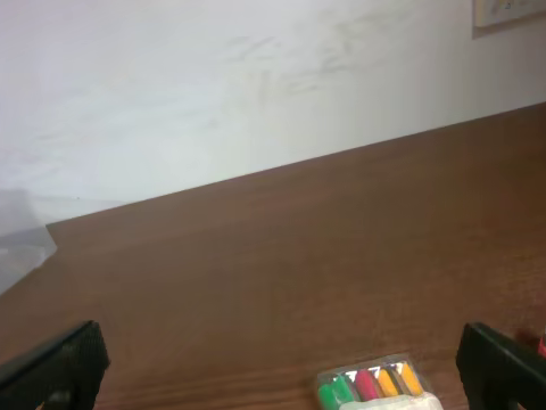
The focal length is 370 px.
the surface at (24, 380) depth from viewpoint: 6.7 cm
